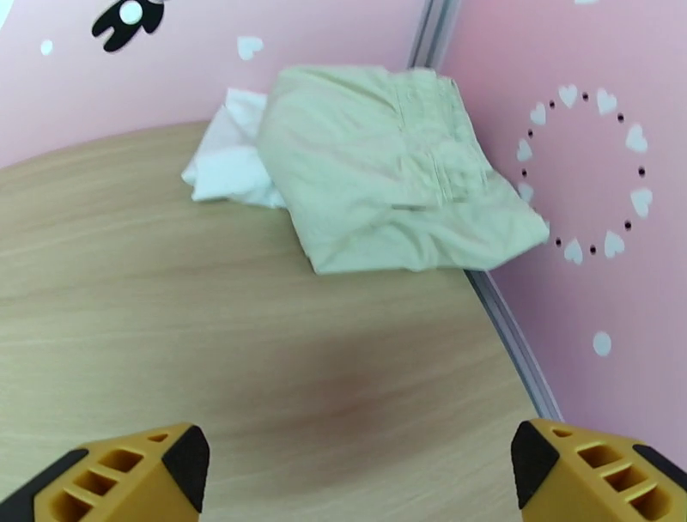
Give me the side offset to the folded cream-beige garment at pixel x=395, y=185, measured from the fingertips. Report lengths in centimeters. 2.8 cm to the right, approximately.
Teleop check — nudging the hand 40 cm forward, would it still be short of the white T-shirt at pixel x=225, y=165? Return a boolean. False
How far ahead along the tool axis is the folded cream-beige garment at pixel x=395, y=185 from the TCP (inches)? 8.9 in or so.
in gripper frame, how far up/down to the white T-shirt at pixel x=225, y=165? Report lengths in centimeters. Move the gripper 2.8 cm up.
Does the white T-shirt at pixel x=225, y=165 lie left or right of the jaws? Left!
